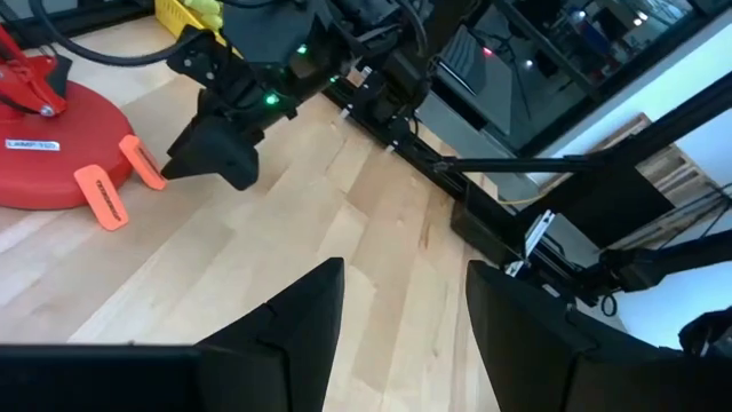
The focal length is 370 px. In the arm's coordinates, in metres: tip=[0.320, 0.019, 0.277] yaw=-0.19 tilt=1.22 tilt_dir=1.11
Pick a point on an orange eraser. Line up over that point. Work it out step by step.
Orange eraser: at (93, 177)
Where the gripper would land: below the picture
Gap right in the picture ~ -0.137 m
Gap up in the picture ~ 0.182 m
Picture right, in the arm's axes = (cos(yaw), sin(yaw)) = (cos(-0.19), sin(-0.19)) = (0.982, -0.189)
Picture up, in the arm's axes = (-sin(yaw), cos(yaw)) = (0.189, 0.982)
Move = gap right * picture right + gap up * picture up = -0.137 * (0.982, -0.189) + 0.182 * (0.189, 0.982) = (-0.100, 0.205) m
Goal = tip + move = (0.320, 0.019) + (-0.100, 0.205) = (0.220, 0.224) m
Length of the move = sqrt((-0.100)**2 + 0.205**2) = 0.228 m
Already lined up (within 0.02 m)? 0.228 >= 0.02, so no
